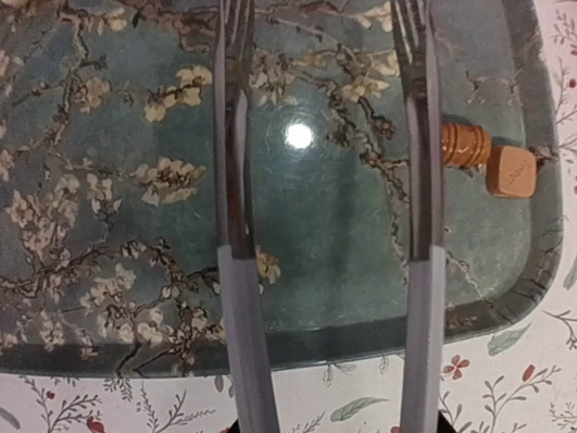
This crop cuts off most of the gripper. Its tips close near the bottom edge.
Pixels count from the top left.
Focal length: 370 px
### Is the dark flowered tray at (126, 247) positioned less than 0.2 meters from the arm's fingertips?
yes

